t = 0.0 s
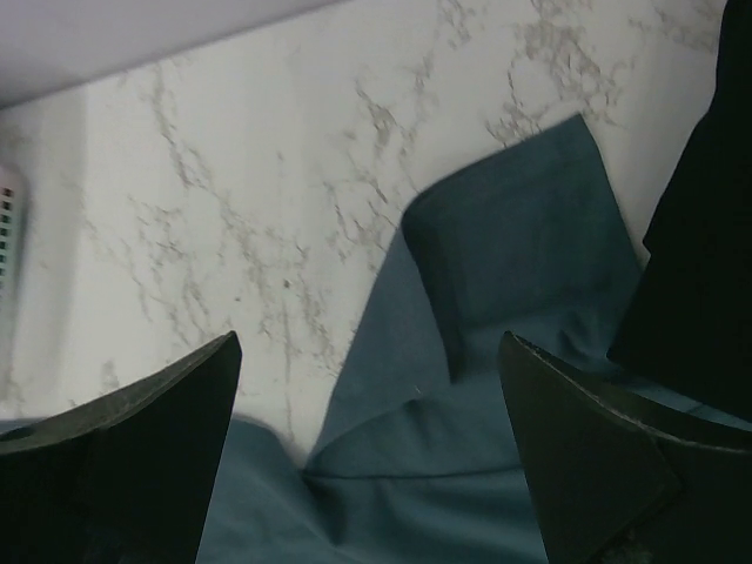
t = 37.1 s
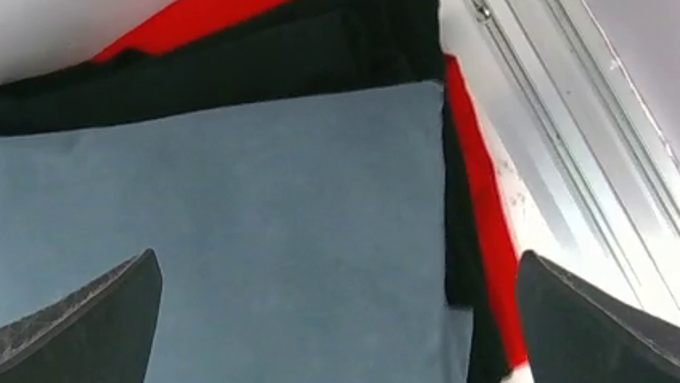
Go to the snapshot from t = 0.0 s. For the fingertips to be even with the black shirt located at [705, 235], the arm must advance 0.048 metres.
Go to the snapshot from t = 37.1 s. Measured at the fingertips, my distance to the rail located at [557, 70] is 0.215 metres.
